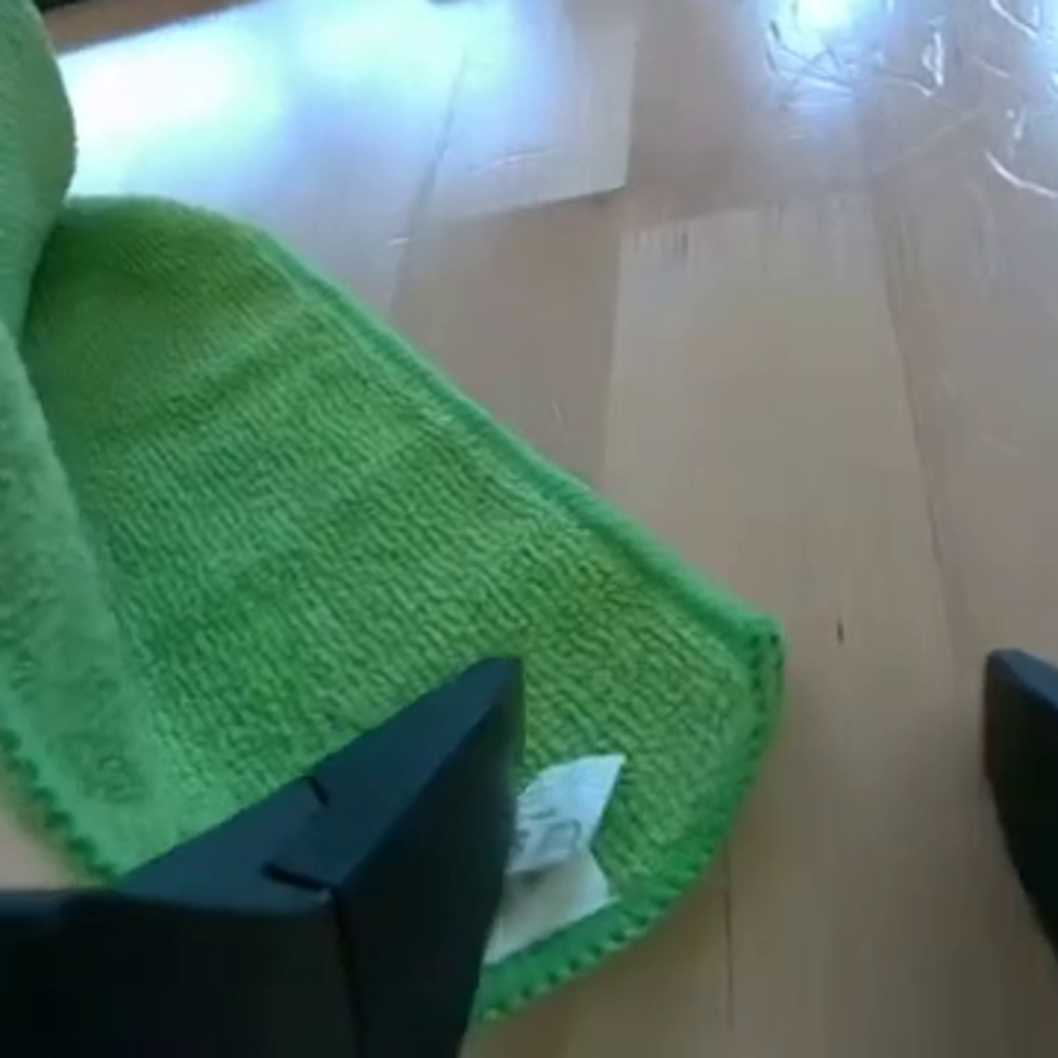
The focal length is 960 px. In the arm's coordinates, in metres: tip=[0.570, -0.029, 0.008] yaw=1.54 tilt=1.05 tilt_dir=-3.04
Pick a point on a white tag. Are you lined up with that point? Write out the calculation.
White tag: pixel (548, 824)
Going straight down, the gripper lands at: (742, 710)
Offset right in the picture ≈ -0.023 m
Offset up in the picture ≈ -0.012 m
Picture right, in the arm's axes = (cos(yaw), sin(yaw)) = (cos(1.54), sin(1.54)) = (0.031, 1.000)
Picture up, in the arm's axes = (-sin(yaw), cos(yaw)) = (-1.000, 0.031)
Move = offset right × picture right + offset up × picture up = -0.023 × (0.031, 1.000) + (-0.012) × (-1.000, 0.031) = (0.011, -0.023) m
New position = tip + move = (0.570, -0.029) + (0.011, -0.023) = (0.581, -0.052) m
Distance to move = √(0.011² + (-0.023)²) = 0.025 m
Lined up (within 0.02 m)? 0.025 ≥ 0.02, so no
